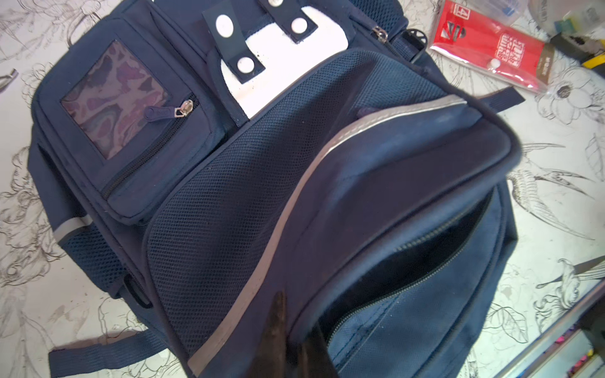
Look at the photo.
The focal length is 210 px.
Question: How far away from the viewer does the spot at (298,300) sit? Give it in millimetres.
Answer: 77 millimetres

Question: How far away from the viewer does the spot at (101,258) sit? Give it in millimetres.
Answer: 191 millimetres

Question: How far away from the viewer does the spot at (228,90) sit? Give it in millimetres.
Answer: 172 millimetres

